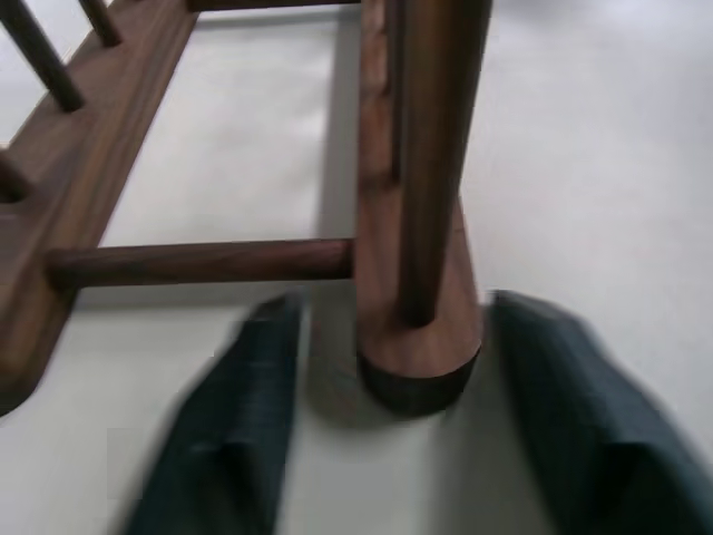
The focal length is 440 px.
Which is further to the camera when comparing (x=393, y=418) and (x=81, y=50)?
(x=81, y=50)

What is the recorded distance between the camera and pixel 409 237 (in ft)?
0.234

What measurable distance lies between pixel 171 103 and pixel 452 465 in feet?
0.514

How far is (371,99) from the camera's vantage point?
133 mm

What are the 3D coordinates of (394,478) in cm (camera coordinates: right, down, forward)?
(0.7, 3.9, 8.2)

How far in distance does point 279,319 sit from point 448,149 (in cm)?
4.9

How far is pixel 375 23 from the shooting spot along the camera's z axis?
0.512 ft

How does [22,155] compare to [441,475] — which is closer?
[441,475]

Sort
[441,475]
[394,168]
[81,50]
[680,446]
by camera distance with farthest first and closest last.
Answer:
[81,50] → [394,168] → [441,475] → [680,446]

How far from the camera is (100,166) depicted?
0.454 feet

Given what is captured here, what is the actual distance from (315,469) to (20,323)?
72mm

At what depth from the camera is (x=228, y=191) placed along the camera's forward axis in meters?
0.131

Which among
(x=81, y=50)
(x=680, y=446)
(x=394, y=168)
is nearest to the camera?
(x=680, y=446)

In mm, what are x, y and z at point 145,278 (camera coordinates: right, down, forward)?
(-52, 2, 107)

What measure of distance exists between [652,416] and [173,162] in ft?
0.462

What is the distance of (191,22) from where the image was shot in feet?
0.664

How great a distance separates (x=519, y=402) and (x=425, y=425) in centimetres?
2.0

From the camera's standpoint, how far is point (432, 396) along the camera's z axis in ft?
0.282

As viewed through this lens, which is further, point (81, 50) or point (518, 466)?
point (81, 50)

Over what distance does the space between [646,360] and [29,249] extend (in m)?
0.142

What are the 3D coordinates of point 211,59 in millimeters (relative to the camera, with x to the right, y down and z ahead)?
(-60, -87, 181)

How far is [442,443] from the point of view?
3.31 inches

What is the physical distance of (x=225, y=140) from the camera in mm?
147
